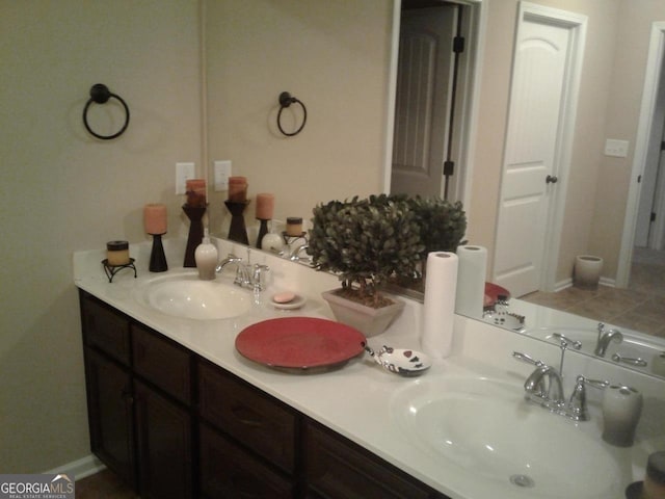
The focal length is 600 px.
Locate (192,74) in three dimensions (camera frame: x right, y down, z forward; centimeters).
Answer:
(-57, -71, 244)

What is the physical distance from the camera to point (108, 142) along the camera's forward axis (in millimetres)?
2254

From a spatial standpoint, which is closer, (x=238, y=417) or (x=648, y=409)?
(x=648, y=409)

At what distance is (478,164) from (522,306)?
0.41 m

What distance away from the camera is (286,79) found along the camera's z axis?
2336 millimetres

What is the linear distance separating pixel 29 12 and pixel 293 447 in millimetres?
1640

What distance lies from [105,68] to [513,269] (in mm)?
1601

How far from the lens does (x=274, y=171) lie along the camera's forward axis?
95.1 inches

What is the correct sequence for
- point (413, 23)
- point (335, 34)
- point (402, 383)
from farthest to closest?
point (335, 34) → point (413, 23) → point (402, 383)

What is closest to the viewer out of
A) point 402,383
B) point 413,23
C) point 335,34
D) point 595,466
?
point 595,466

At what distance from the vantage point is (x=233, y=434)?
1652 millimetres

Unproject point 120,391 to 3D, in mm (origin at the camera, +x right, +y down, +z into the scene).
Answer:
(-766, 511, 2168)

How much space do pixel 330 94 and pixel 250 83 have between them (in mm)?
376

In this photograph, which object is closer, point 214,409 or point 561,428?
point 561,428

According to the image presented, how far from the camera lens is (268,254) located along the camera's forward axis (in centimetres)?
234

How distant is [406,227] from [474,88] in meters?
0.43

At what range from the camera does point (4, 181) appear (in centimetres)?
203

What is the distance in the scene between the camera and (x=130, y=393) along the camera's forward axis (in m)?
2.11

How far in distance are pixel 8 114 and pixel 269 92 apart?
93cm

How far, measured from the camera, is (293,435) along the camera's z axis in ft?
4.74

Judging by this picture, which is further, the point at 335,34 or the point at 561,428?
the point at 335,34

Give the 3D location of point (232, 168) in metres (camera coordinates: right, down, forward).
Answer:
(-0.42, -0.34, 2.52)

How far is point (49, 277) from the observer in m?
2.20
